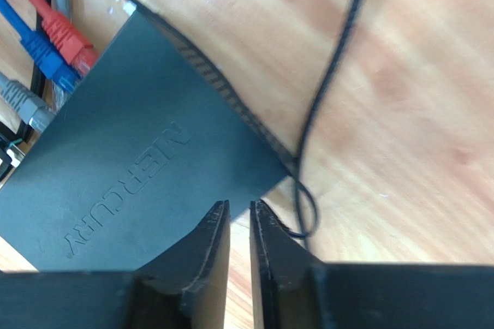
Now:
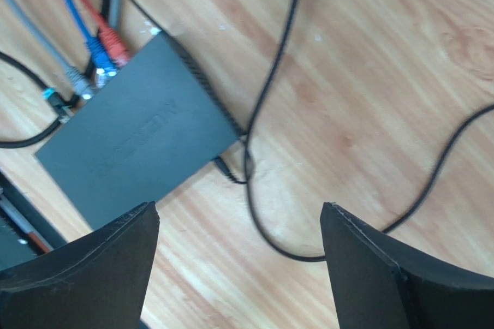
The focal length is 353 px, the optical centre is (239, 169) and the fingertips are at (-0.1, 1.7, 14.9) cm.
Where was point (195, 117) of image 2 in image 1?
[214, 143]
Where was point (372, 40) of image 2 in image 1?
out of view
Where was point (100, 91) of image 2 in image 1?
[56, 118]
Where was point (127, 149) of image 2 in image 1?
[114, 202]
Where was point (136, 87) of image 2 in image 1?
[113, 106]
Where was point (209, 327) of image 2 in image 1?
out of view
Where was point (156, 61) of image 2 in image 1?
[138, 59]
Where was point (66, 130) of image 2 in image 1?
[19, 180]
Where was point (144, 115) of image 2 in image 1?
[133, 149]
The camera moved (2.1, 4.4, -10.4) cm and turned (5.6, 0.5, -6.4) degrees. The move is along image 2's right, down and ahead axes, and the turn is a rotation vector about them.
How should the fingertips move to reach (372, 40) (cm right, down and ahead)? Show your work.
Match in image 1: out of view, so can't triangulate
Depth ≈ 25.5 cm
Right of the camera = (x - centre x) × depth / focal length = (372 - 239) × 25.5 / 353 = 9.6 cm
Down from the camera = (y - centre y) × depth / focal length = (40 - 169) × 25.5 / 353 = -9.3 cm
Offset = (right, down, depth) - fingertips = (9.6, -9.3, 25.5) - (-0.1, 1.7, 14.9) = (9.7, -11.0, 10.6) cm
Between the fingers? no
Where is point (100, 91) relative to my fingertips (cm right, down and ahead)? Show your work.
Match in image 1: (56, 118)
Lens distortion: small
With the camera's turn undone = (56, 118) rotated by (-5.6, -0.5, 6.4) degrees = (59, 133)
Parallax in y = 133 - 91 = 42 px
Pixels from centre = 133 - 169 = -36 px
Depth = (focal length × move down - pixels from centre × move ahead) / parallax = (353 × 4.4 - (-36) × (-10.4)) / 42 = (1553.2 - 374.4) / 42 = 1178.8 / 42 = 28.1 cm
Right of the camera = (x - centre x) × depth / focal length = (100 - 239) × 28.1 / 353 = -11.1 cm
Down from the camera = (y - centre y) × depth / focal length = (91 - 169) × 28.1 / 353 = -6.2 cm
Offset = (right, down, depth) - fingertips = (-11.1, -6.2, 28.1) - (-0.1, 1.7, 14.9) = (-11.0, -7.9, 13.2) cm
Between the fingers? no
